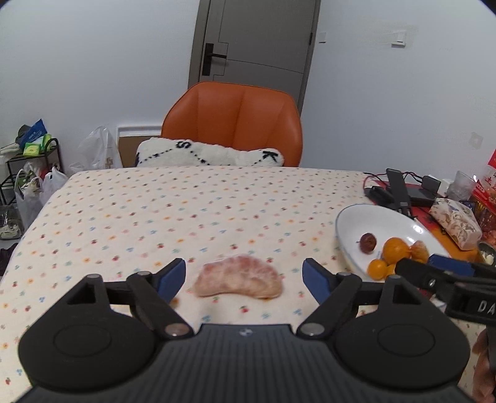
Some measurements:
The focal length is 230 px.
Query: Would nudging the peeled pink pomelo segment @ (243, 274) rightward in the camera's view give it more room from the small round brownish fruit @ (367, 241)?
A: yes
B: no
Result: B
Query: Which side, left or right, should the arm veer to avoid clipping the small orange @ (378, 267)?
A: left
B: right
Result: A
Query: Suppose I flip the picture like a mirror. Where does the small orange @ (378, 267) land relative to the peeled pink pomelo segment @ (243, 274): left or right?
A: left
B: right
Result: A
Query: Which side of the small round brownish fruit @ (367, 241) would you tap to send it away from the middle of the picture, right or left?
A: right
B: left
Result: B
